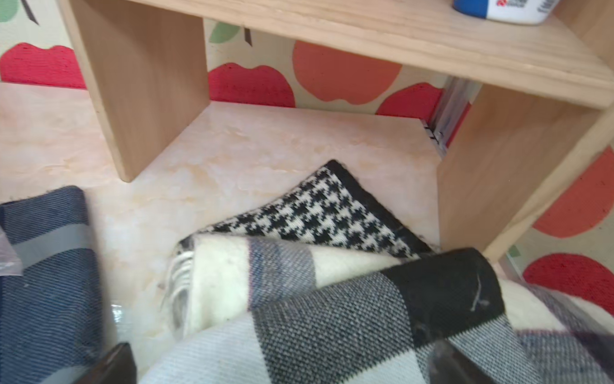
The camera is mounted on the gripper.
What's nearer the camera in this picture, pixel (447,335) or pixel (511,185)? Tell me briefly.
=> Pixel (447,335) is closer to the camera.
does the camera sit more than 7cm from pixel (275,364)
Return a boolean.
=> True
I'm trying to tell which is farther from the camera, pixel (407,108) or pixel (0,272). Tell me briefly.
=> Pixel (407,108).
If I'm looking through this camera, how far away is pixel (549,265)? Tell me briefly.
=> Estimated at 38.1cm.
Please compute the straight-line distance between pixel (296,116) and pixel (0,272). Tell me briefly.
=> About 42.6cm apart.
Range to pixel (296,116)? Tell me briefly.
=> Maybe 53.1cm.
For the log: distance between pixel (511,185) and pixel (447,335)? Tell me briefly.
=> That's roughly 13.5cm.
